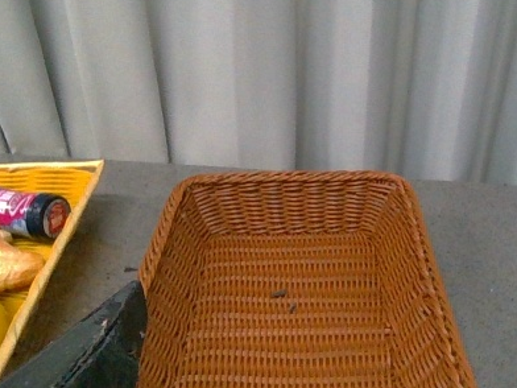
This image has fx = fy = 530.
How much should the end effector move right or left, up or down, and forward or back to get to the basket at (304, 362)? Use centimetres. Digits only. Use signs: + is right and up and forward.
(-1.3, -26.2, +20.8)
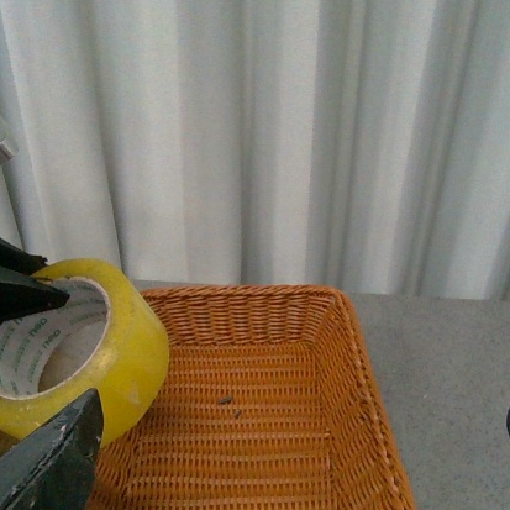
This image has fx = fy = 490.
How much should the end effector move right or left, up or down, and forward or back to get to the basket at (261, 471)? Use centimetres. Digits only. Count right and up and forward as positive.
(-0.4, -26.1, +20.0)
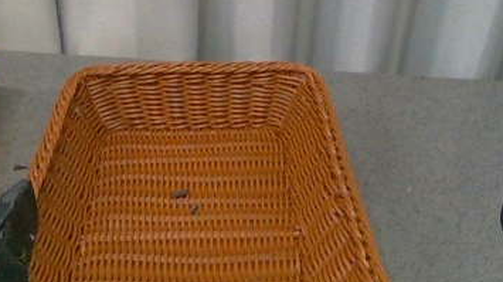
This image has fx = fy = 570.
How much should the end effector move right or left, up or down, and forward or back to get to the basket at (206, 267)? Use centimetres. Digits only. Positive means right and up and forward.
(-1.3, -26.2, +20.8)
